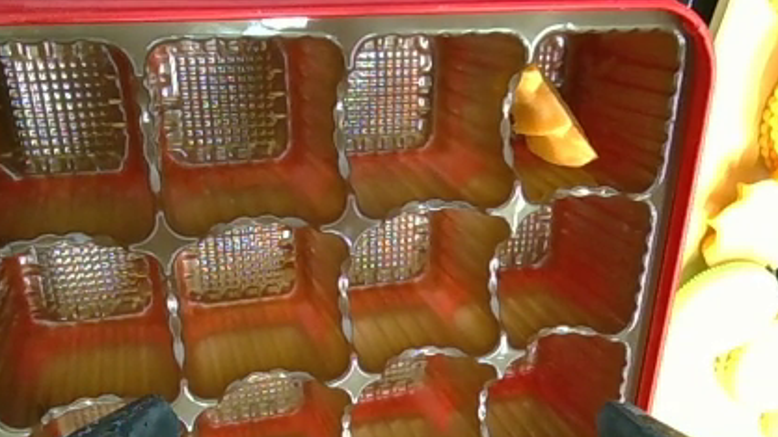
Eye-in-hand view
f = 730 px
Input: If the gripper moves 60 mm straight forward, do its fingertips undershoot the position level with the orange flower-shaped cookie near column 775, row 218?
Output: yes
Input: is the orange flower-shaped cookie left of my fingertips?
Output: no
